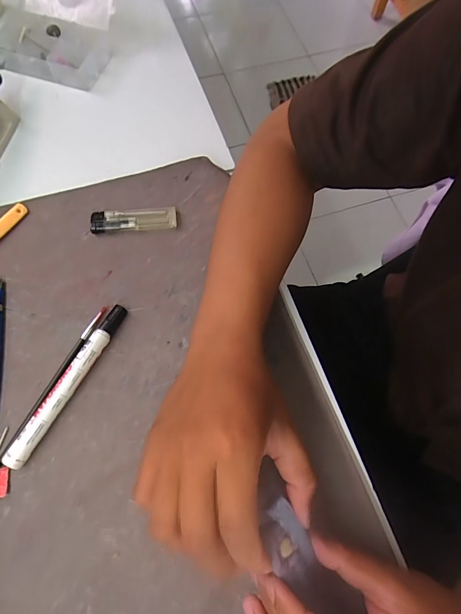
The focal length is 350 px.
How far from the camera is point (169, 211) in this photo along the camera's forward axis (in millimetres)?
352

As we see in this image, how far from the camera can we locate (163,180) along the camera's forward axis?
37.3cm

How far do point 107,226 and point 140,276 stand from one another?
0.197ft

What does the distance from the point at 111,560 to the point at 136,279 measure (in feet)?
0.730

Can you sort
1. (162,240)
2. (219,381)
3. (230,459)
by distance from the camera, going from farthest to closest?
(162,240) > (219,381) > (230,459)

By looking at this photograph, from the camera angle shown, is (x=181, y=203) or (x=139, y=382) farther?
(x=181, y=203)

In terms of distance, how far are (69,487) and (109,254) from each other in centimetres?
20.1

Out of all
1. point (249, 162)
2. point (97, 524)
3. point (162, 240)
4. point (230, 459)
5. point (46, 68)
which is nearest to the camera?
point (230, 459)

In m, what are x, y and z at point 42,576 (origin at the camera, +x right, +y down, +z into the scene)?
(-0.133, 0.191, 0.250)

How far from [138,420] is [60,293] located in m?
0.138

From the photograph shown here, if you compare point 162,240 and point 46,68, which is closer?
point 162,240

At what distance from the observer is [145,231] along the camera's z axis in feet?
1.138

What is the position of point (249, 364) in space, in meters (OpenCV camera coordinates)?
(0.012, 0.038, 0.233)

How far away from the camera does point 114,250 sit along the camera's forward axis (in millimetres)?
342

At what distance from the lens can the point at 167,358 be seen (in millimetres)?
307

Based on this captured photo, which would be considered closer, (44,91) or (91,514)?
(91,514)

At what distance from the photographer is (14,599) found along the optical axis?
0.802 ft

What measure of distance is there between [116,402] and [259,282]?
0.505ft

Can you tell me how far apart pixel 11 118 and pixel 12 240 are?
15.0 cm

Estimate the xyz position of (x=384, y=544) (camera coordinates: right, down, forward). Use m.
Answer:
(0.107, 0.166, 0.247)

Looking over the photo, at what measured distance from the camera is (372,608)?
0.212 meters

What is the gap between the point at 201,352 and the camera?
0.247m

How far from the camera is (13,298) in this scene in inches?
12.62
